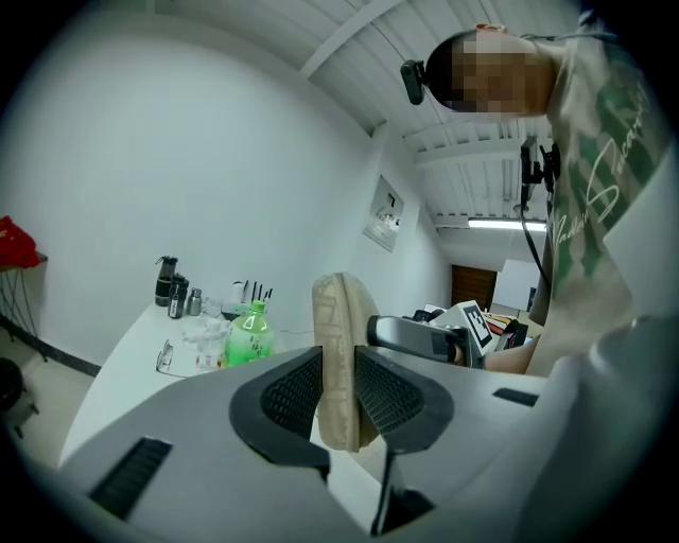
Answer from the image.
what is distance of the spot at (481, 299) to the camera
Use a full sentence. The spot at (481, 299) lies at roughly 3.78 metres from the camera.
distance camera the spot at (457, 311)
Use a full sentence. The range from the camera to the spot at (457, 311) is 0.16 metres.
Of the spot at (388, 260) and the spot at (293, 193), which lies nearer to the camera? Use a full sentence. Of the spot at (388, 260) and the spot at (293, 193), the one in front from the camera's view is the spot at (293, 193).
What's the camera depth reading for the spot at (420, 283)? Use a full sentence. The distance from the camera to the spot at (420, 283) is 2.76 metres.
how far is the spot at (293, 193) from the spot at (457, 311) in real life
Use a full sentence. Between the spot at (457, 311) and the spot at (293, 193), the distance is 1.17 metres.
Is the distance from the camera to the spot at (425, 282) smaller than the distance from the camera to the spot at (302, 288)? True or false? False.
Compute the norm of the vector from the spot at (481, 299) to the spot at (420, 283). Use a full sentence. The Euclidean distance from the spot at (481, 299) to the spot at (420, 283) measures 2.93 metres.
